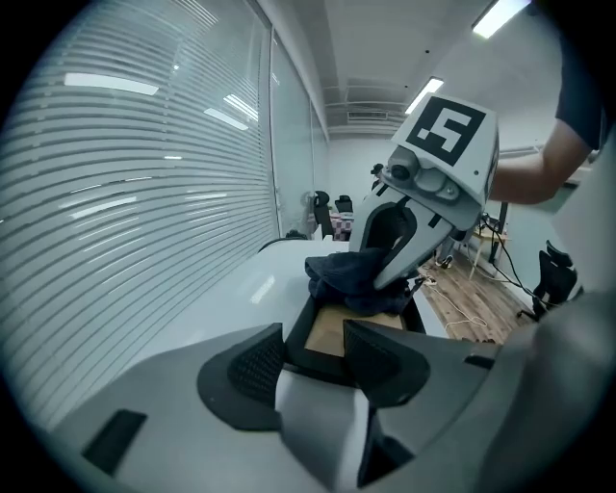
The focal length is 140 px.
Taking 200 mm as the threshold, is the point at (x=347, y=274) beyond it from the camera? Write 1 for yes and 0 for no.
0
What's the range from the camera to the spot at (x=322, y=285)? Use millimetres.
139 mm
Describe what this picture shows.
In a room with window blinds and ceiling lights, a hand-held gripper with a black-and-white marker holds dark fabric over a black-edged box on a white table, with another gripper's jaws in the foreground.
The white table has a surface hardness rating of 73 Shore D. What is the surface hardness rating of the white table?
73 Shore D
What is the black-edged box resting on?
The white table
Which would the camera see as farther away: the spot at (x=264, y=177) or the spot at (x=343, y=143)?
The spot at (x=343, y=143)
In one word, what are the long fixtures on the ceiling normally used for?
Lighting
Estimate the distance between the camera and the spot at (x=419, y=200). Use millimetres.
106 mm
